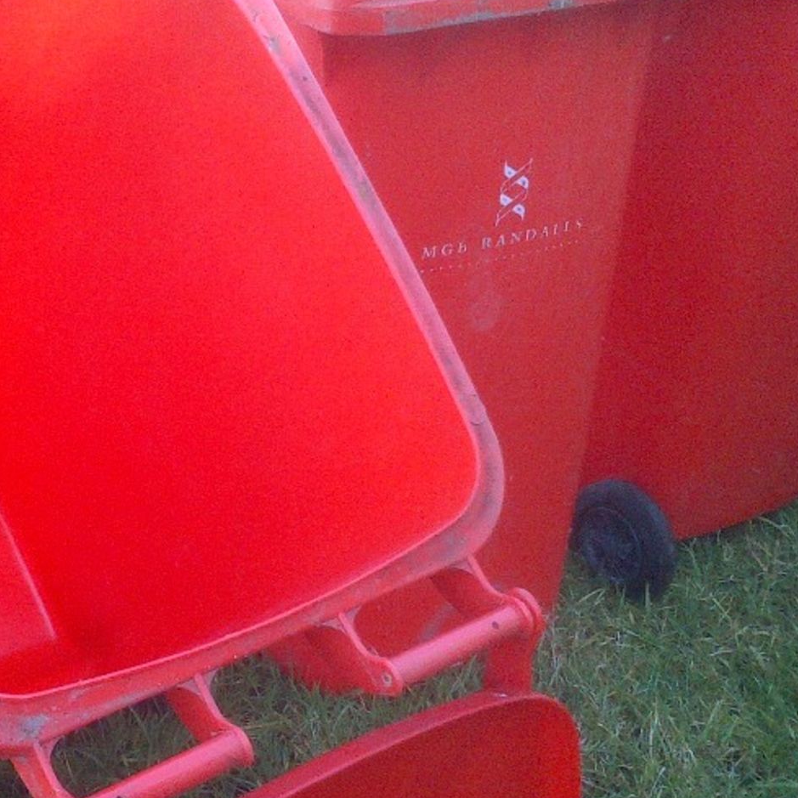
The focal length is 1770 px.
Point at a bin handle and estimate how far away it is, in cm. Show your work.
Pixel: (452, 646)
Edges: (330, 661), (543, 620)
Apparent size = sqrt((543 - 330)^2 + (661 - 620)^2) = 217 px
Physical size: about 17.7 cm
Distance = focal length * physical size / apparent size = 1770 * 17.7 / 217 = 144.4 cm
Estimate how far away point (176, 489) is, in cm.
198.8
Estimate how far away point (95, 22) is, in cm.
172.2
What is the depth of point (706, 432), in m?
2.24
